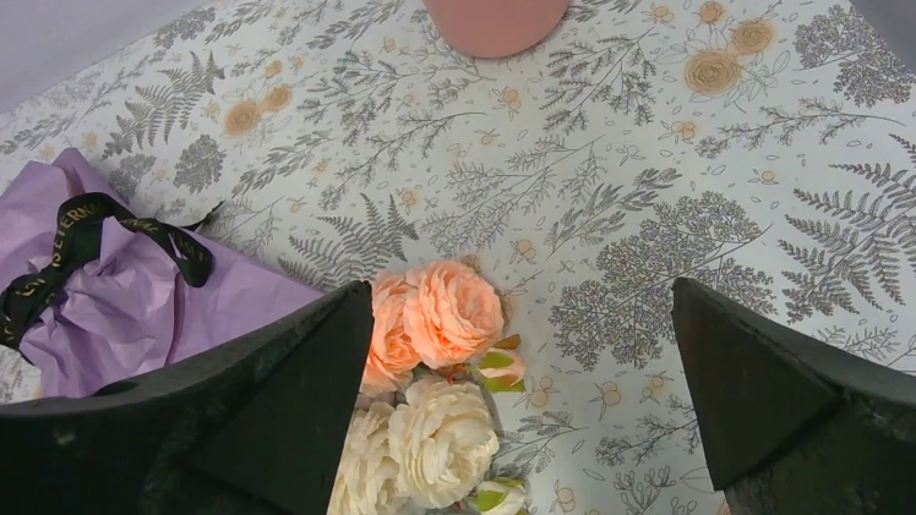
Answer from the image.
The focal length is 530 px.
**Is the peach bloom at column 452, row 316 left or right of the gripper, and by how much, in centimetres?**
4.3 left

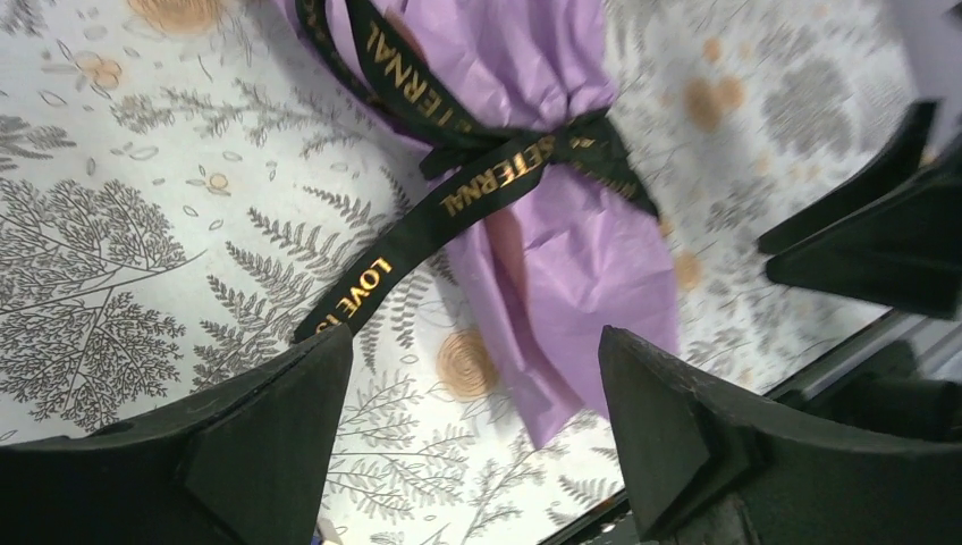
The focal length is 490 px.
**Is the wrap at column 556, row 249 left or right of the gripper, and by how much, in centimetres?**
4.4 right

